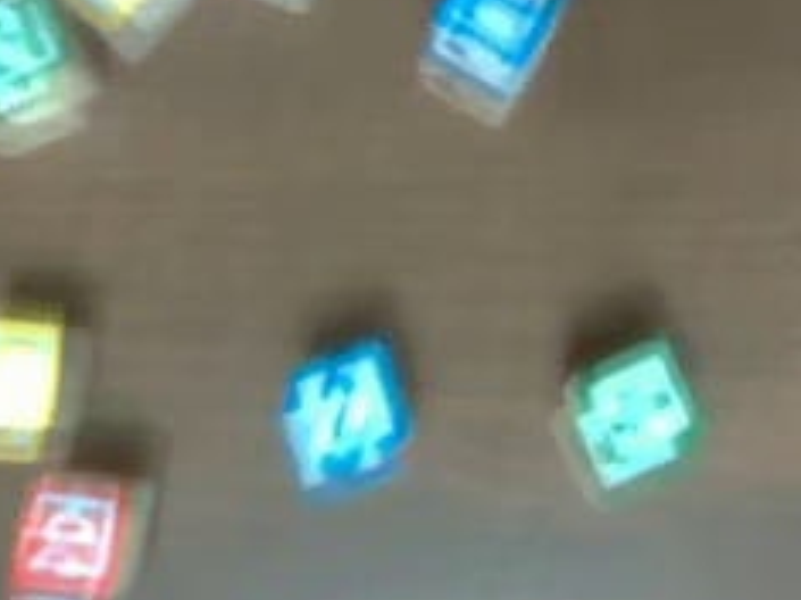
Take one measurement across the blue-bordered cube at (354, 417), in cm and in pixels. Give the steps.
True size ≈ 3.6 cm
Opposite edges: (286, 440), (406, 400)
Apparent size = √((406 - 286)² + (440 - 400)²) = 126 px
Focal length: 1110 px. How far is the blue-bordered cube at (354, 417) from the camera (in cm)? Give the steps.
Distance from the camera = focal length × true size / apparent size = 1110 × 3.6 / 126 = 31.7 cm
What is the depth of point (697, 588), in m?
0.34
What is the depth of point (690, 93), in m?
0.35
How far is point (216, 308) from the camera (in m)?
0.35
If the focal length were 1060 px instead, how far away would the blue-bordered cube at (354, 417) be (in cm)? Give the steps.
Distance from the camera = focal length × true size / apparent size = 1060 × 3.6 / 126 = 30.3 cm
